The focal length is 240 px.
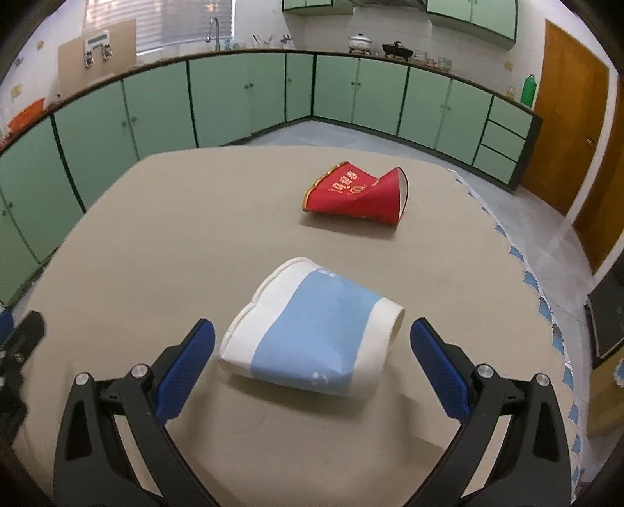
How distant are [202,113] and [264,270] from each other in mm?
1596

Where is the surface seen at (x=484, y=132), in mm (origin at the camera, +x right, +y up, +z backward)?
(1371, 983, -1359)

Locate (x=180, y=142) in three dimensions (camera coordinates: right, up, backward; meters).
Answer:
(-0.857, 0.726, -1.240)

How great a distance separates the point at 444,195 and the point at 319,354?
0.261m

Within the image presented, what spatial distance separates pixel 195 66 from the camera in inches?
38.88

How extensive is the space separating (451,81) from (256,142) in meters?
1.665

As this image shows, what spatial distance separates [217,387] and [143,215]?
0.668ft

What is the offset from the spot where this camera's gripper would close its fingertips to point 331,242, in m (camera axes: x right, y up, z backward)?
(0.013, 0.047, -0.063)

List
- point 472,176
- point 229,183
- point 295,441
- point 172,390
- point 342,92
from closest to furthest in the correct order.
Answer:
point 172,390 < point 295,441 < point 229,183 < point 472,176 < point 342,92

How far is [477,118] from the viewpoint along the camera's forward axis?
1.328 meters

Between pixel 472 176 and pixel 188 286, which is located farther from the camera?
pixel 472 176

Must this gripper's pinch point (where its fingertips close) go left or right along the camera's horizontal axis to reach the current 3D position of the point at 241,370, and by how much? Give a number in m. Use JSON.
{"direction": "left", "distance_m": 0.035}

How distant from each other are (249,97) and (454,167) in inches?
67.96

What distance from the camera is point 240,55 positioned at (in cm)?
117.4

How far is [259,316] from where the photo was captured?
0.353ft

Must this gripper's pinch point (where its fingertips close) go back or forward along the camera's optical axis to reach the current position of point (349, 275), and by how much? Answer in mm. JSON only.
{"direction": "forward", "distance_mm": 40}

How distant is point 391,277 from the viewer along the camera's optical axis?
0.556 feet

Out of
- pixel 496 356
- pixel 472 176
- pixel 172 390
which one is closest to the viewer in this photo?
pixel 172 390

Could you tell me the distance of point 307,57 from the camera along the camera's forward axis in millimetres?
1671

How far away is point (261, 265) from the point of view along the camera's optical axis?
0.172 meters

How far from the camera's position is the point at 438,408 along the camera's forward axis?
0.102 m

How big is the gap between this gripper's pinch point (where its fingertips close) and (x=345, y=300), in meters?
0.029

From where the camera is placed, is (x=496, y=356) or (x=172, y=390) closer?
(x=172, y=390)

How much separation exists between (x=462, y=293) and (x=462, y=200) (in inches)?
6.09

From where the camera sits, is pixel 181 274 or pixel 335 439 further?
pixel 181 274

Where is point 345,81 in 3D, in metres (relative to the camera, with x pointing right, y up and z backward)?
(0.293, 1.612, -1.776)

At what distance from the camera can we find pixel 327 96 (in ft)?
6.491
